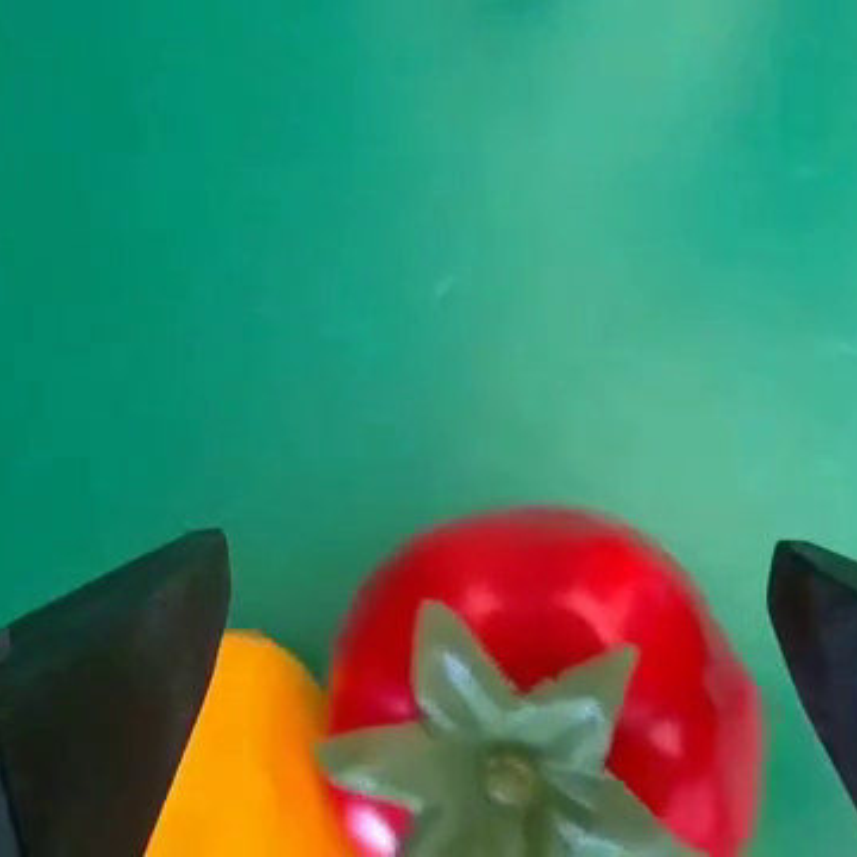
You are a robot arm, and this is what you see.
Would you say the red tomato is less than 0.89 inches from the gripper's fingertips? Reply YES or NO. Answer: YES
